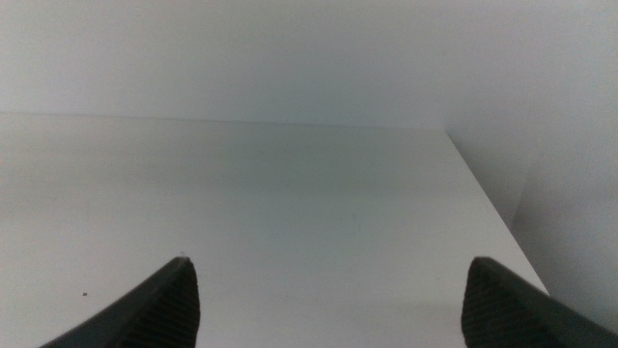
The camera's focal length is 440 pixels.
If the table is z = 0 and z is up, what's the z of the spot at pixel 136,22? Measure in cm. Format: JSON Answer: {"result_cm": 13.6}
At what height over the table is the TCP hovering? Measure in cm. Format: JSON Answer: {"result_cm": 16.0}
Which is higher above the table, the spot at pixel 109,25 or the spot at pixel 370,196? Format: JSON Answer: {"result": "spot at pixel 109,25"}
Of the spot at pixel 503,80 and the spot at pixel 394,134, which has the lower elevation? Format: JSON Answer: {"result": "spot at pixel 394,134"}
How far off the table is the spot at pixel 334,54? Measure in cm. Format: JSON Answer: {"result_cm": 10.7}
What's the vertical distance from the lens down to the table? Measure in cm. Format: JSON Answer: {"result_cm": 24.5}
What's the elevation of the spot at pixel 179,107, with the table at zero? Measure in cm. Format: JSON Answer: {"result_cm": 2.0}
